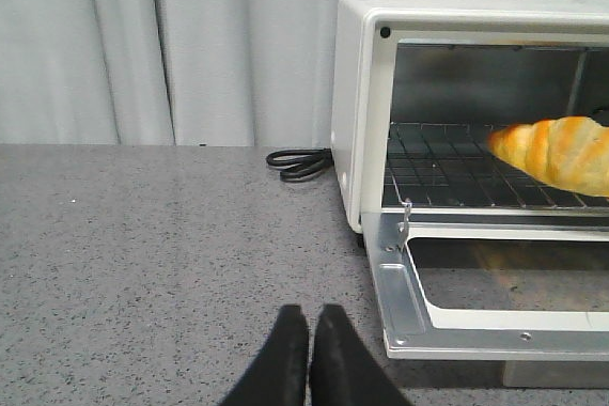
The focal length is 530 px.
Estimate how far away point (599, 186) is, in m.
0.393
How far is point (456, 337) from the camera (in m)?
0.312
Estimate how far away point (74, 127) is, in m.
0.690
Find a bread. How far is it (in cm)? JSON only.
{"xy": [576, 155], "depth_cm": 39.7}
